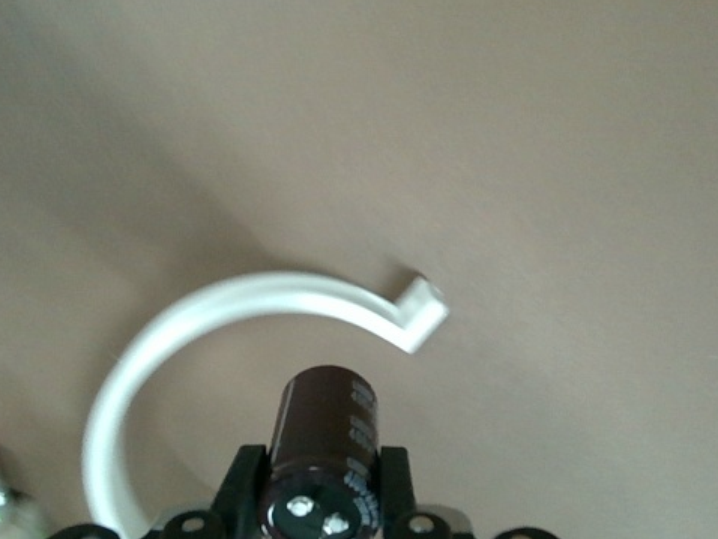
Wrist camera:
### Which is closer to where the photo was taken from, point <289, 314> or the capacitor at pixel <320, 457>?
The capacitor at pixel <320, 457>.

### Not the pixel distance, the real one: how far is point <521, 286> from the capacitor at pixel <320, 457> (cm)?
Approximately 15.9 cm.

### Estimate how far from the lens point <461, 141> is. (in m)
Approximately 0.243 m.

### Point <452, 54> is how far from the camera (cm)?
Approximately 23.4 cm.

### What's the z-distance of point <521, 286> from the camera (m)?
Approximately 0.263 m.

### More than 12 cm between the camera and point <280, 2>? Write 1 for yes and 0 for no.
1

